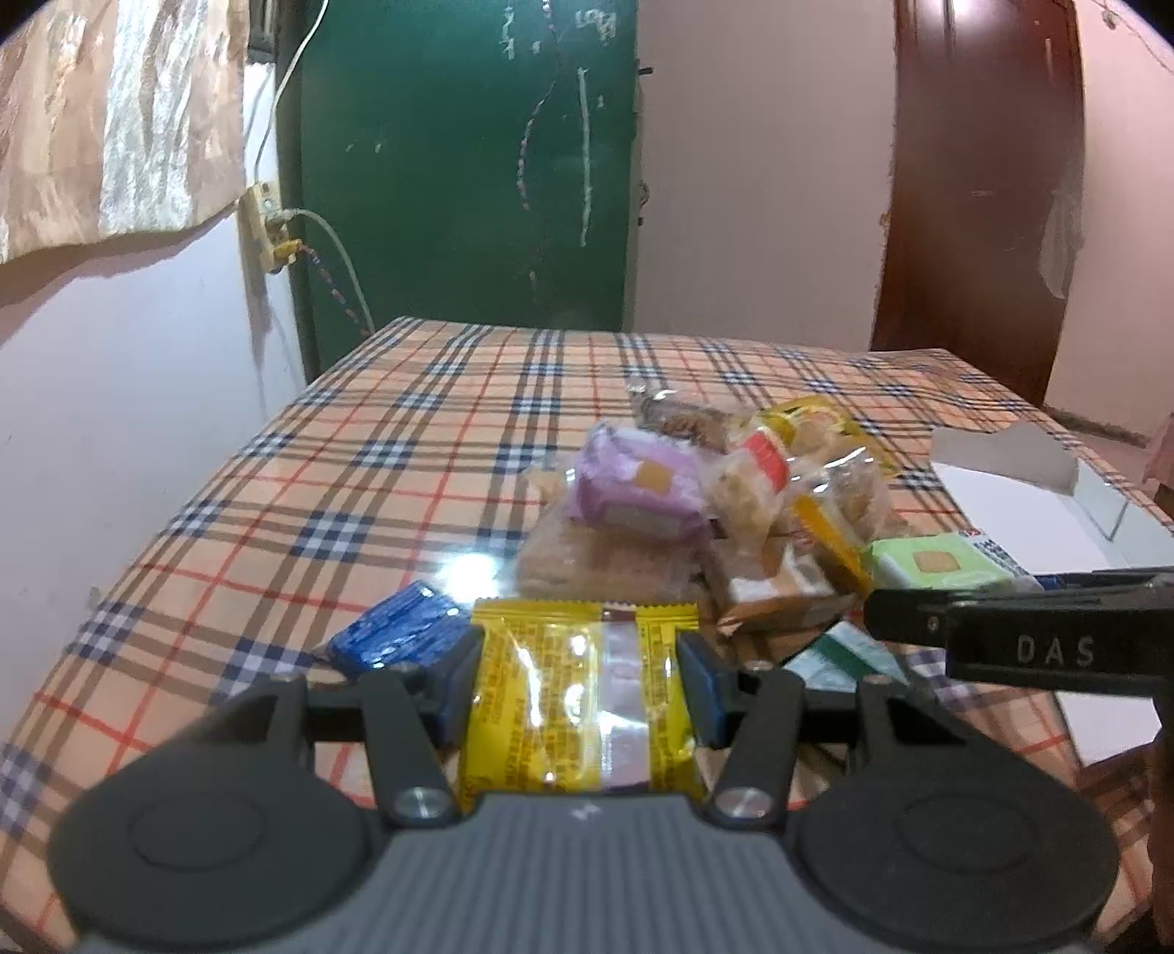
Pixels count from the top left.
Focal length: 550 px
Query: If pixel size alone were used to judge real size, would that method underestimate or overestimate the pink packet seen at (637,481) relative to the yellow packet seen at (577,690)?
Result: underestimate
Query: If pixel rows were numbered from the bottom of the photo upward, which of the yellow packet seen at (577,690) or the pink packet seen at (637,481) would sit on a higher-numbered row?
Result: the pink packet
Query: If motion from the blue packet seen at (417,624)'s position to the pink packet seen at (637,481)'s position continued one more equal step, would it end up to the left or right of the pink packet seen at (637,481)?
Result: right
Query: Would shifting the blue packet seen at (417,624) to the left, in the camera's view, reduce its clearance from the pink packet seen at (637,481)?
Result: no
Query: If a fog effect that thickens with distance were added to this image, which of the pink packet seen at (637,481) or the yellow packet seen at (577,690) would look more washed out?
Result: the pink packet
